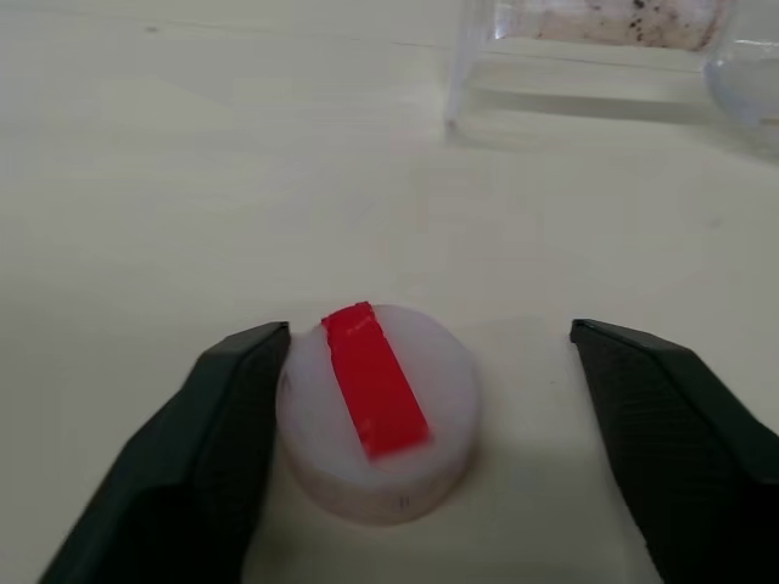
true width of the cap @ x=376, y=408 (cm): 3.7
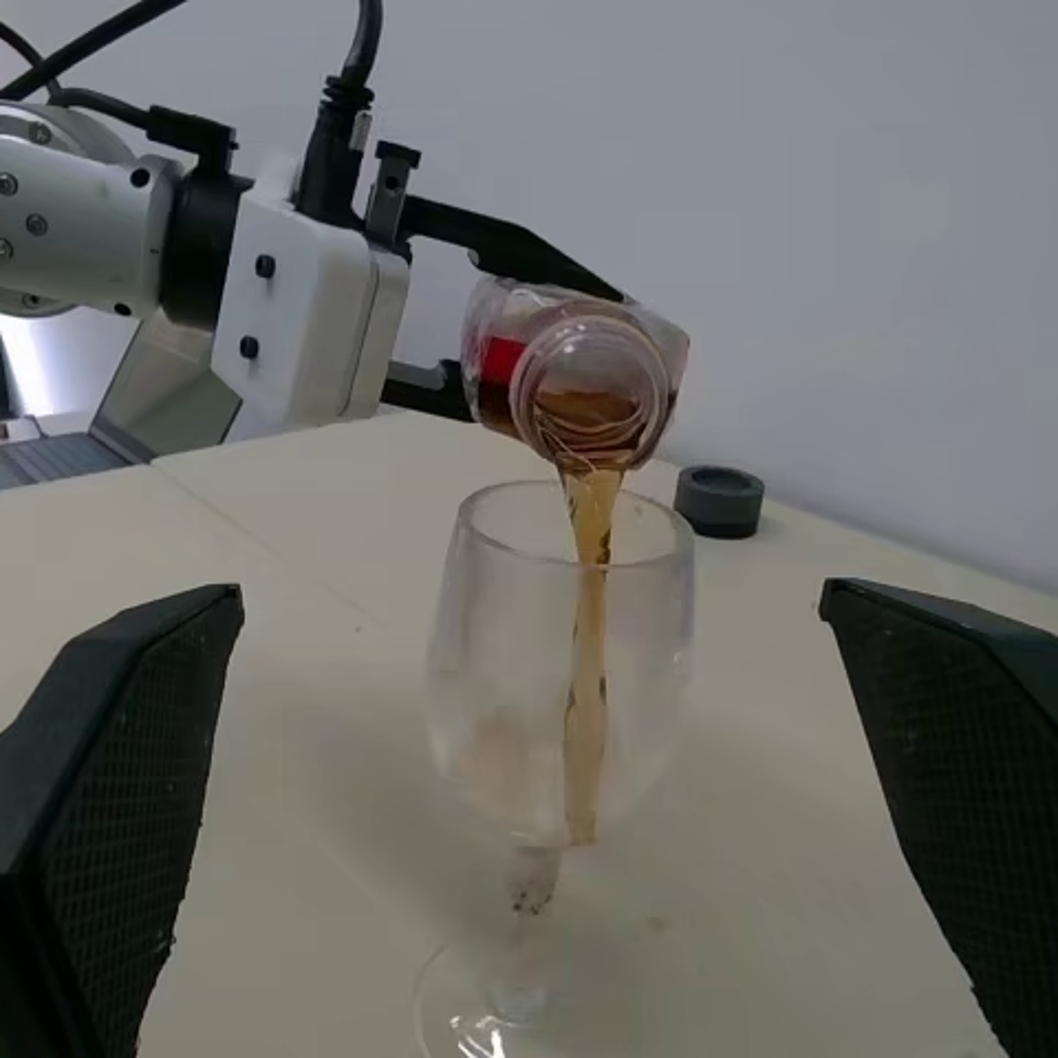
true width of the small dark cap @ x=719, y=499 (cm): 6.4
